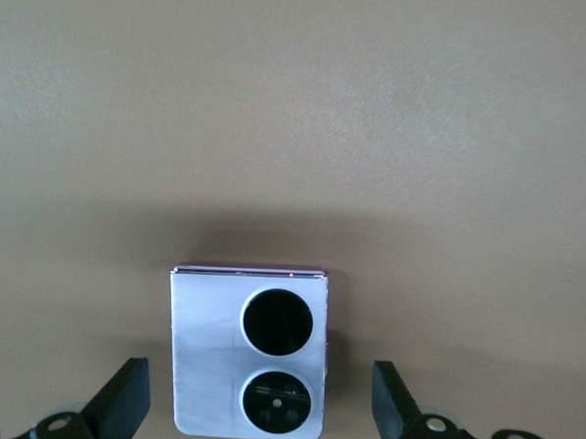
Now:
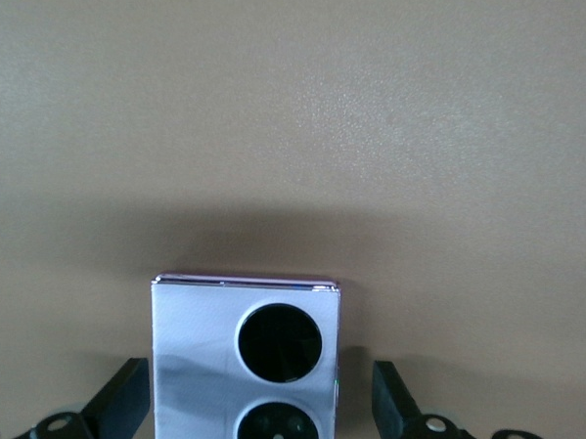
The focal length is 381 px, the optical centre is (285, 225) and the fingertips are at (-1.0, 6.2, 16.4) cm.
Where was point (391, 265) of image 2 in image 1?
[372, 257]
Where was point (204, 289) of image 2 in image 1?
[215, 278]
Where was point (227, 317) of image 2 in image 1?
[234, 300]
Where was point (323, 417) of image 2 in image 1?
[314, 384]
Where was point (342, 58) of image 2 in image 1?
[329, 83]
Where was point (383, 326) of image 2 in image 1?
[365, 309]
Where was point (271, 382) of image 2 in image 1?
[270, 355]
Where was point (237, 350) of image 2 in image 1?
[242, 328]
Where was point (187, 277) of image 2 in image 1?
[199, 267]
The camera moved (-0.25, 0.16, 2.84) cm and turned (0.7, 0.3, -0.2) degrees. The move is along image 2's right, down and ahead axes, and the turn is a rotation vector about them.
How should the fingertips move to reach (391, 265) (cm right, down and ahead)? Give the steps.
Match in image 1: (372, 257)
Lens distortion: small
Without the rotation = (372, 257) rotated by (-0.7, -0.3, 0.2) degrees = (370, 262)
Parallax in x = 370 - 391 = -21 px
Pixels from centre = 370 - 285 = 85 px
Depth = (focal length * move right - pixels from centre * move ahead) / parallax = (381 * (-0.25) - 85 * 2.84) / (-21) = (-95.25 - 241.4) / (-21) = -336.65 / (-21) = 16.0 cm
Right of the camera = (x - centre x) * depth / focal length = (391 - 285) * 16.0 / 381 = 4.5 cm
Down from the camera = (y - centre y) * depth / focal length = (265 - 225) * 16.0 / 381 = 1.7 cm
Offset = (right, down, depth) - fingertips = (4.5, 1.7, 16.0) - (-1.0, 6.2, 16.4) = (5.5, -4.5, -0.4) cm
Between the fingers? no
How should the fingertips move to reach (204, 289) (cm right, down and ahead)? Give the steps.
Match in image 1: (215, 278)
Lens distortion: small
Without the rotation = (215, 278) rotated by (-0.7, -0.3, 0.2) degrees = (213, 283)
Parallax in x = 213 - 204 = 9 px, too small to triangulate
Depth ~ 14.4 cm
Right of the camera = (x - centre x) * depth / focal length = (204 - 285) * 14.4 / 381 = -3.1 cm
Down from the camera = (y - centre y) * depth / focal length = (289 - 225) * 14.4 / 381 = 2.4 cm
Offset = (right, down, depth) - fingertips = (-3.1, 2.4, 14.4) - (-1.0, 6.2, 16.4) = (-2.1, -3.8, -2.0) cm
Between the fingers? no
